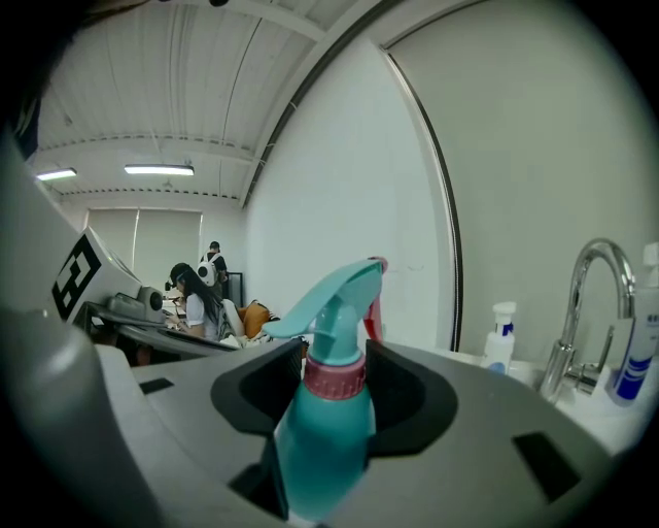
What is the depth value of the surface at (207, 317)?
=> Approximately 94.8 cm.
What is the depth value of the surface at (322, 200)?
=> Approximately 72.3 cm.
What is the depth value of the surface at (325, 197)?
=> Approximately 70.1 cm.
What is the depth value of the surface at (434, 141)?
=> Approximately 44.9 cm.
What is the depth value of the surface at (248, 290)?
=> Approximately 262.1 cm.
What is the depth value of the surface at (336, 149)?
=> Approximately 64.7 cm.
